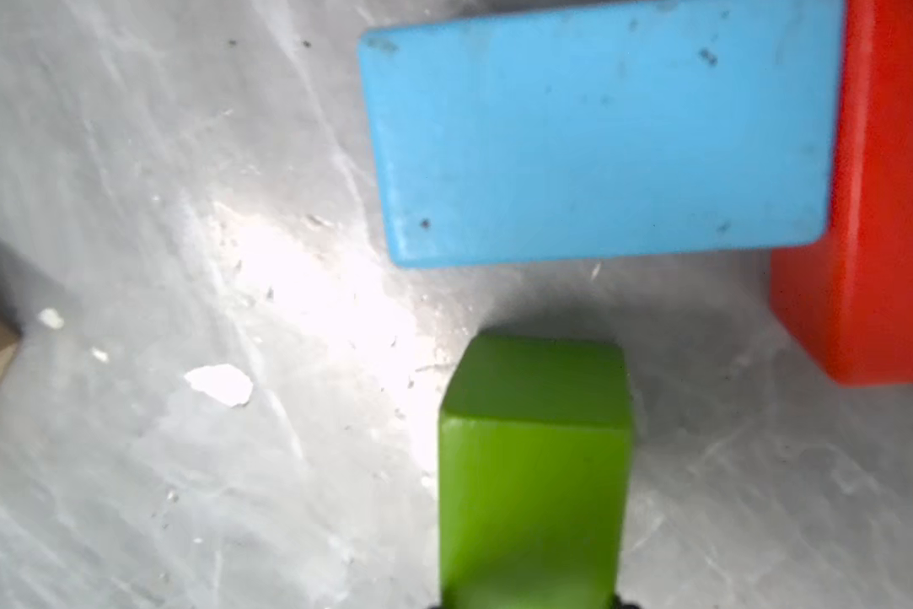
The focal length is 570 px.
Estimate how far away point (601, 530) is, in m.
0.084
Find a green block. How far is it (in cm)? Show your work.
Location: (536, 428)
Edge pixels: (440, 529), (619, 543)
Size in the image = √((619 - 440)² + (543 - 529)²) = 180 px
Real size ≈ 2.7 cm
Distance from the camera = focal length × real size / size in the image = 570 × 2.7 / 180 = 8.6 cm
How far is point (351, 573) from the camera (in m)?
0.132
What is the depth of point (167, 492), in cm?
12.8
